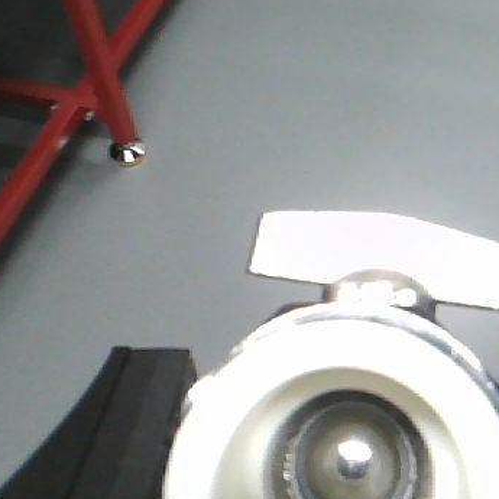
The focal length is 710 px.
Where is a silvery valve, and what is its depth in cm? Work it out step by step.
Location: (347, 444)
Edges: (188, 392), (498, 392)
Size in the image = 498 - 188 = 310 px
Physical size ≈ 4.9 cm
Distance from the camera = focal length × physical size / size in the image = 710 × 4.9 / 310 = 11.2 cm
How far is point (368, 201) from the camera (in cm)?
148.7
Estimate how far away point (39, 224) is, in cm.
146.4
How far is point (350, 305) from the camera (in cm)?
12.2
